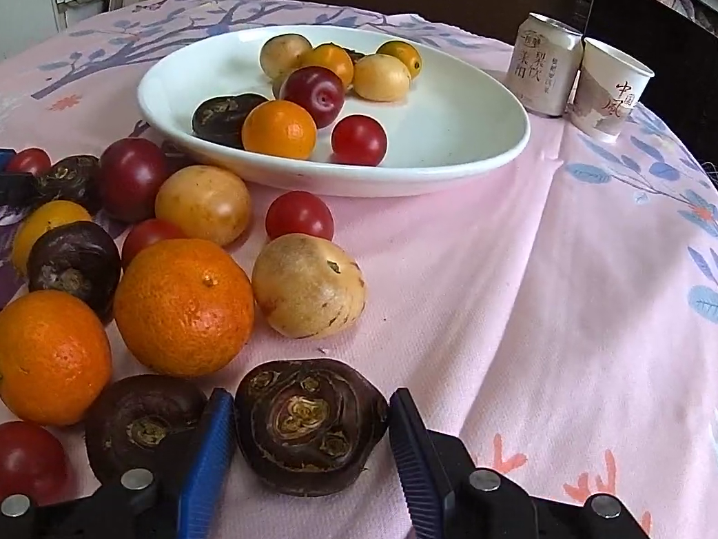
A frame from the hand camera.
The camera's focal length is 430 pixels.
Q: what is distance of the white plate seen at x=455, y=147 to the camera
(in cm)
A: 24.9 centimetres
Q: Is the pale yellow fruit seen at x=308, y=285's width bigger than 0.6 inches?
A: yes
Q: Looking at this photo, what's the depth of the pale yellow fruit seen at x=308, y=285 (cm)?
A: 13.7 centimetres
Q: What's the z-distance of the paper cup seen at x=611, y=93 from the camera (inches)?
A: 10.7 inches
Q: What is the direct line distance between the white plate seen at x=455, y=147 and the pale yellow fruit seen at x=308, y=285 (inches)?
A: 6.7 inches
